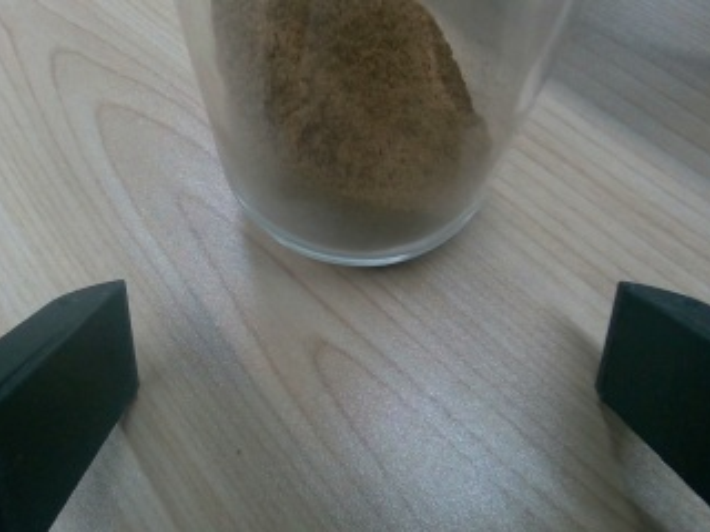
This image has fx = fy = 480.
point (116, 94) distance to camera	0.144 m
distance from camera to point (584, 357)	0.111 m
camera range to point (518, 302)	0.116 m
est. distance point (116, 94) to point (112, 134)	0.016 m
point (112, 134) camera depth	0.136 m
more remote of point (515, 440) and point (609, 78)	point (609, 78)
